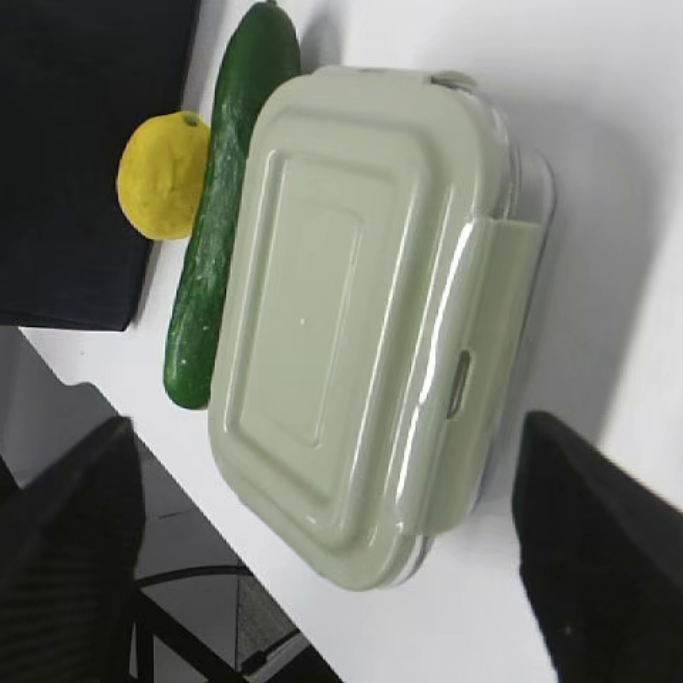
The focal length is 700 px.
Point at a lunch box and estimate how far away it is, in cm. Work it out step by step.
Location: (343, 313)
Endpoints: (331, 580), (420, 73)
Apparent span = √((420 − 331)² + (580 − 73)²) = 515 px
Actual span ≈ 14.4 cm
Depth = focal length × actual span ÷ apparent span = 700 × 14.4 ÷ 515 = 19.6 cm
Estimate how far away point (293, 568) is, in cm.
30.1
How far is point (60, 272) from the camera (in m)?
0.378
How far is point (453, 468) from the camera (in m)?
0.187
